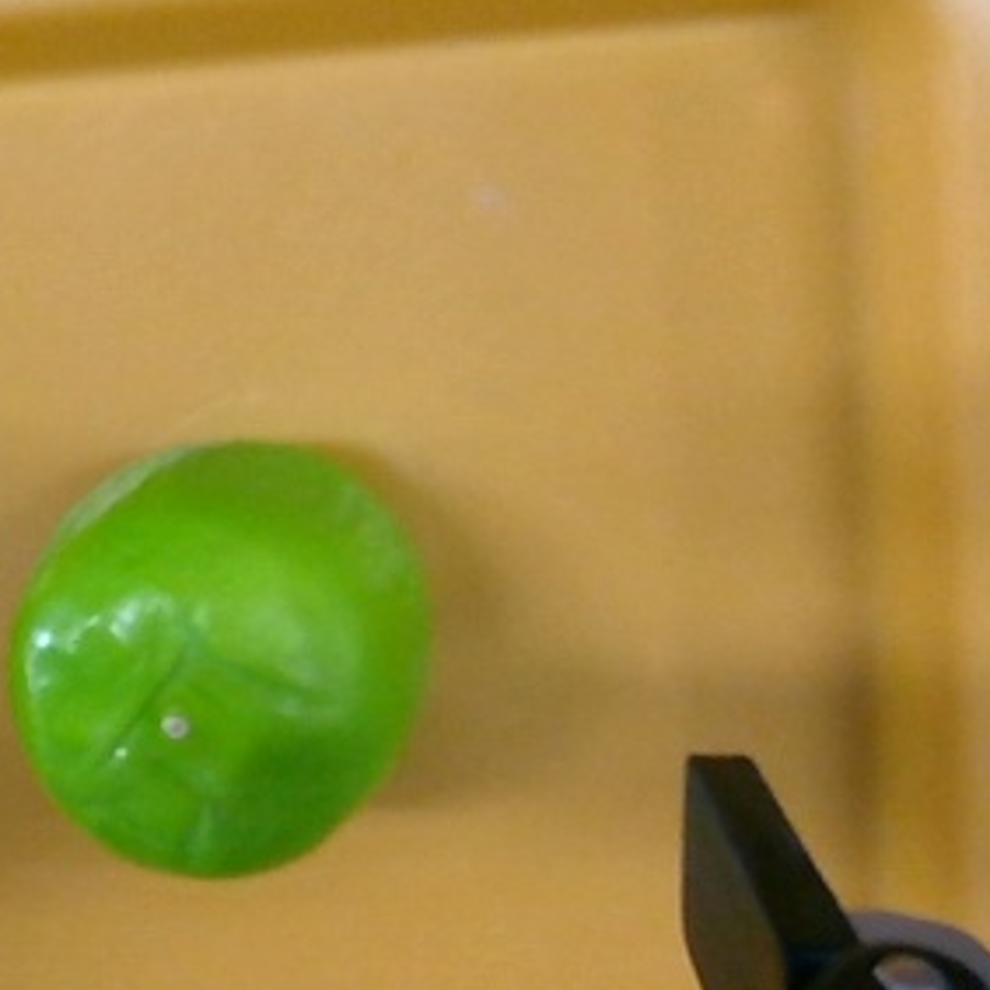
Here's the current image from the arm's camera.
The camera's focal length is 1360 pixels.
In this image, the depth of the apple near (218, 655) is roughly 21.9 centimeters.
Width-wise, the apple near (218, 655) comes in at 7.7 centimeters.
